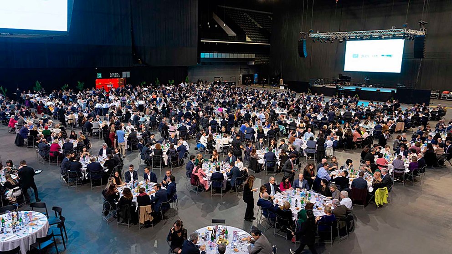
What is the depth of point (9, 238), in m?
6.582
